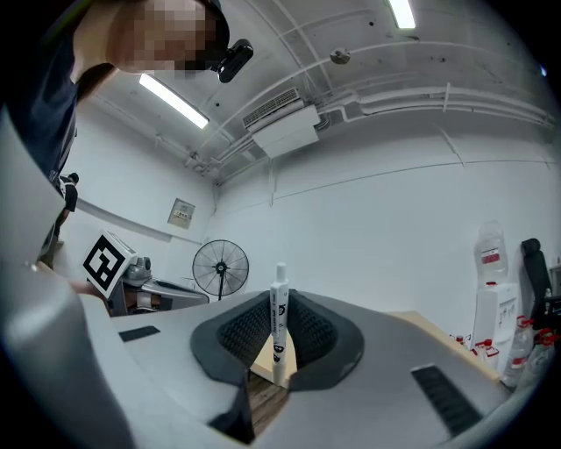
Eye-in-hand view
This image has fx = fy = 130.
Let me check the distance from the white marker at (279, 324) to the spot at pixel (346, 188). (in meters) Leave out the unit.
1.54
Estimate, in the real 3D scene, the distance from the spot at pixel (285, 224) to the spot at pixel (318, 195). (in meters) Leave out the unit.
0.55
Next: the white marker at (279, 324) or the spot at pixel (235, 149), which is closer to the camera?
white marker at (279, 324)
